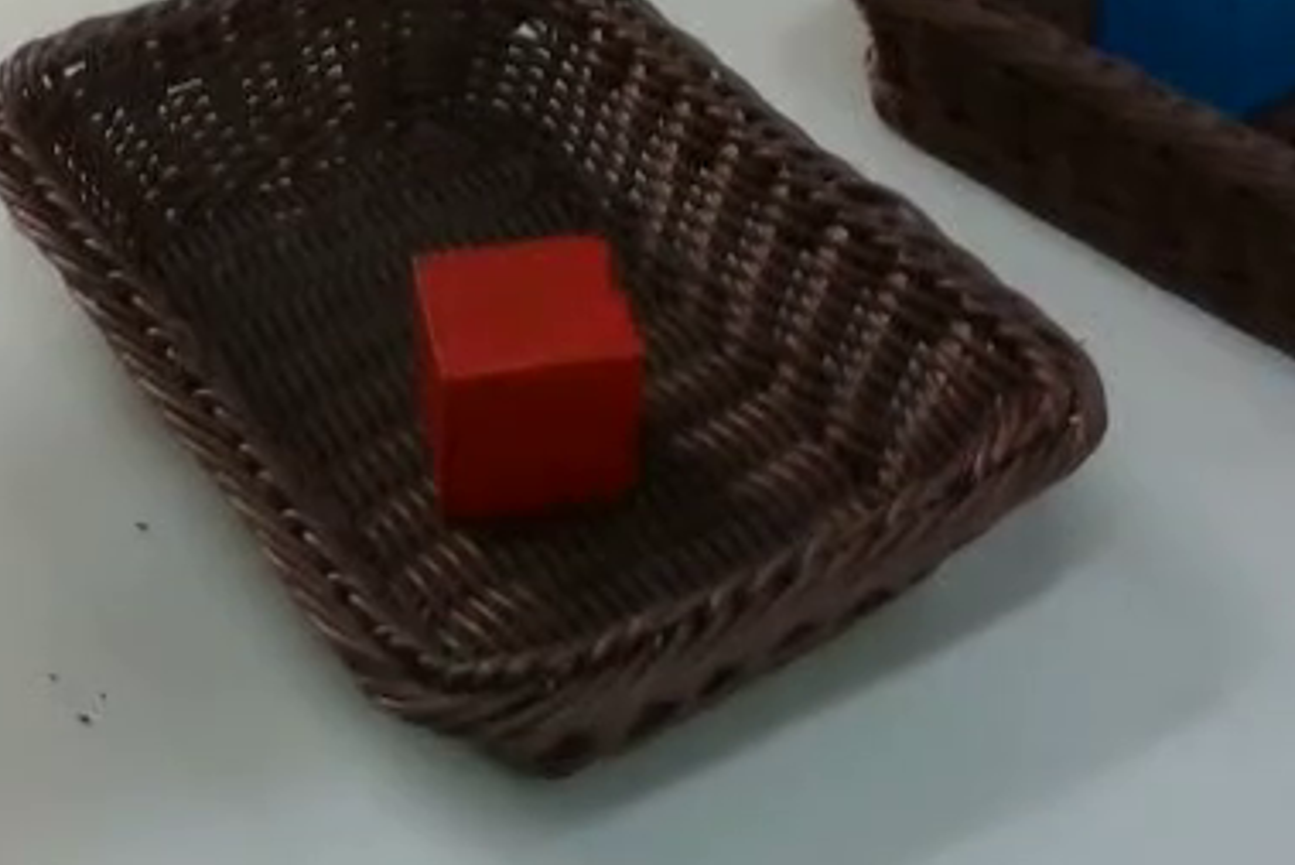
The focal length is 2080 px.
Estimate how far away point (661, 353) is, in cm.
57.5
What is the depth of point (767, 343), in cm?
56.4
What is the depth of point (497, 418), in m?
0.508
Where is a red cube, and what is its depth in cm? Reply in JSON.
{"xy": [534, 353], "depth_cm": 50.1}
